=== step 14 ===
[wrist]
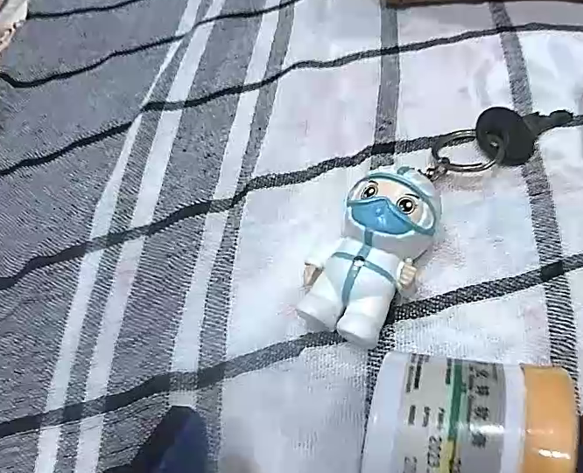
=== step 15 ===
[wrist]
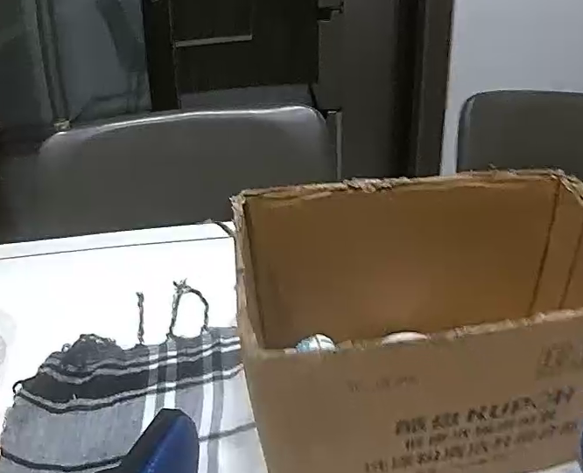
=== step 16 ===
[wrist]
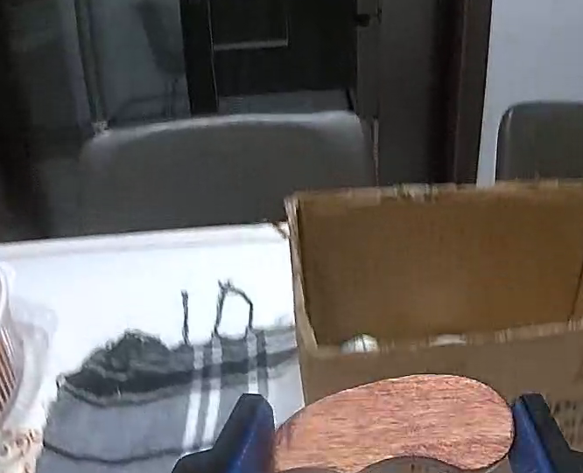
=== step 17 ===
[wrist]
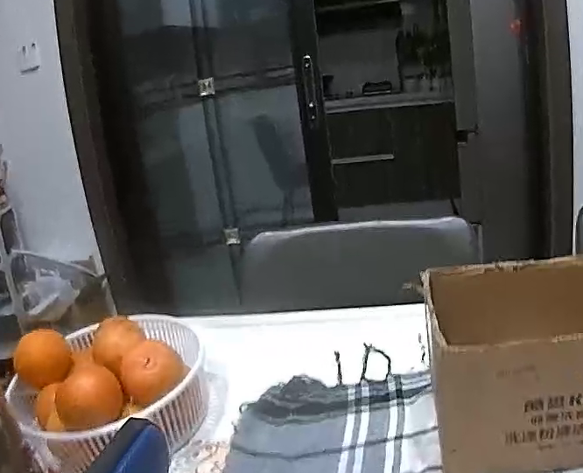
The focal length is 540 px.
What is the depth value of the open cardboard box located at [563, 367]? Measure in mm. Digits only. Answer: 365
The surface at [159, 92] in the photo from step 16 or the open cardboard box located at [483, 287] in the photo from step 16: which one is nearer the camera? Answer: open cardboard box located at [483, 287] in the photo from step 16
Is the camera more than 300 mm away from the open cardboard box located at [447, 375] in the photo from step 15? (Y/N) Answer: N
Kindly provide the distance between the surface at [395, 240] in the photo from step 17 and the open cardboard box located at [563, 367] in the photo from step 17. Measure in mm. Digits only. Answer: 452
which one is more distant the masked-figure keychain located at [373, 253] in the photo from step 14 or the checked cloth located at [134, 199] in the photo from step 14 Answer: checked cloth
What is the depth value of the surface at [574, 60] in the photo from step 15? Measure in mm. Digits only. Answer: 1321
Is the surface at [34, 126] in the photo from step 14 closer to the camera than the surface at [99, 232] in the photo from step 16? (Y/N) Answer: Y
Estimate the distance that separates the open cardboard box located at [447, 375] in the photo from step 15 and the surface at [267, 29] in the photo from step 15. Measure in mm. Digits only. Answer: 3203
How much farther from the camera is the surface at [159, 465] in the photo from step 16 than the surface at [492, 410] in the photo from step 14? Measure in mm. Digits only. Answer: 265
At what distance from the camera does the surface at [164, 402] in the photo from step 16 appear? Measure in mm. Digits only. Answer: 406
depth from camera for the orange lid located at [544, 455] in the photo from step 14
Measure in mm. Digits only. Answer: 82
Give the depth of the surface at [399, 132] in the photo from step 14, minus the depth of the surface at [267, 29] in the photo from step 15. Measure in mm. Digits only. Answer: -2953
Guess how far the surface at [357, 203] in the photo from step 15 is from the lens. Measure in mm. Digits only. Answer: 347
